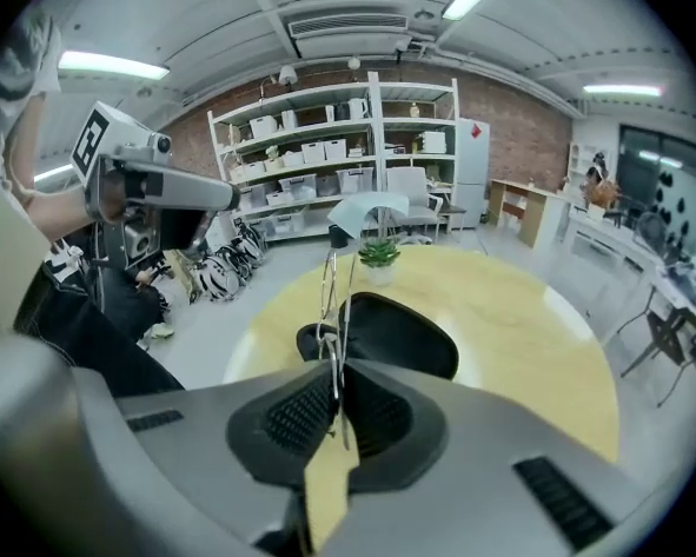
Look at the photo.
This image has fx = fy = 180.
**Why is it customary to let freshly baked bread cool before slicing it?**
Cooling allows the crumb to set, so that the bread slices cleanly without becoming gummy.

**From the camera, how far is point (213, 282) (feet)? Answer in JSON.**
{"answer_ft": 4}

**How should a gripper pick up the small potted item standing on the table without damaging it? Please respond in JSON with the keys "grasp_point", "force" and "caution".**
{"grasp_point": "the sides of the white pot", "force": "gentle but secure", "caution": "keep it upright and avoid crushing the leaves"}

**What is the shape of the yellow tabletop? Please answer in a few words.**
Round, with a curved edge.

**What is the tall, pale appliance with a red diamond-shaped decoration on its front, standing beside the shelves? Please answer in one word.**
Refrigerator

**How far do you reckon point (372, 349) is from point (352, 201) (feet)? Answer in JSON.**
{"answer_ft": 4}

